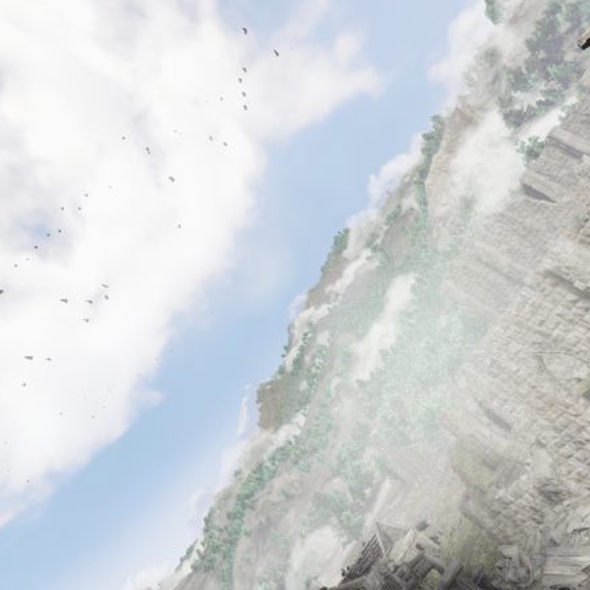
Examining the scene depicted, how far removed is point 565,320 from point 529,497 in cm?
966

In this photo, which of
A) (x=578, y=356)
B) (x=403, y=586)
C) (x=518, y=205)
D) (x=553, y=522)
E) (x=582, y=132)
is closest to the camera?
(x=578, y=356)

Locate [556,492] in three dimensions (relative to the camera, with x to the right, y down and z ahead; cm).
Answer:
(1193, 896, 1921)

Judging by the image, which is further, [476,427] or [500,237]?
[500,237]

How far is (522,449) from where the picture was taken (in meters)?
25.7

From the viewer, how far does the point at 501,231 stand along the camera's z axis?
118 feet

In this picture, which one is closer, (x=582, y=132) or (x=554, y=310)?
(x=554, y=310)

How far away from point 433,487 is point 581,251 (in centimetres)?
6573

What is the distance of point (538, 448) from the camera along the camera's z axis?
2063cm

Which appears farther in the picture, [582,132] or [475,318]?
[475,318]

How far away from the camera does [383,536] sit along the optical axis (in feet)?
164

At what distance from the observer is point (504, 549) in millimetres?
21721

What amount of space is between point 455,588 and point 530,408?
51.9 ft

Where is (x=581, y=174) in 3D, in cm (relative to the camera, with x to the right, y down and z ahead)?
(2120, -888, 3096)

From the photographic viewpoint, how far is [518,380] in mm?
18966

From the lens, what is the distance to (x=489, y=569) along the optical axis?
24.4 m

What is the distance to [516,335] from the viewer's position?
1835cm

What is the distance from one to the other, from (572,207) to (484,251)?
7293 millimetres

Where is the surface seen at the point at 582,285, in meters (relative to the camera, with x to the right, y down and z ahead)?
(10.81, -0.38, 15.74)

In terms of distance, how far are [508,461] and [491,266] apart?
59.0 feet

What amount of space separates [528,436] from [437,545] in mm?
23787

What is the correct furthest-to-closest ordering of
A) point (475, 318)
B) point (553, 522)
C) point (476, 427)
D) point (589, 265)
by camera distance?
1. point (475, 318)
2. point (476, 427)
3. point (553, 522)
4. point (589, 265)

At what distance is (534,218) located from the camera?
112 feet
